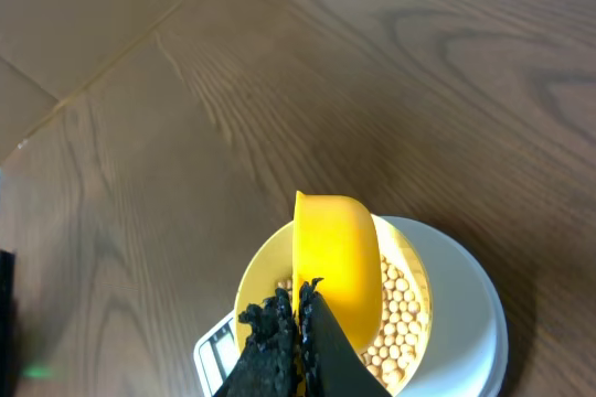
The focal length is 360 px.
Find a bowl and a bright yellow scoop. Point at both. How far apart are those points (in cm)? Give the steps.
Bowl: pixel (269, 269), depth ≈ 24.8 cm
Bright yellow scoop: pixel (336, 243), depth ≈ 12.0 cm
Offset in the image plane ≈ 4.4 cm
Depth offset = 24.8 - 12.0 = 12.8 cm
Total distance = √(offset in the image plane² + depth offset²) = √(4.4² + 12.8²) = 13.5 cm
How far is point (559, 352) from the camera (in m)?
0.21
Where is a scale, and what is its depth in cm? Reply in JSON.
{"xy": [463, 364], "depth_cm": 19.6}
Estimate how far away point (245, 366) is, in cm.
6.6
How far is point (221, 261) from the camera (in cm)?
36.4
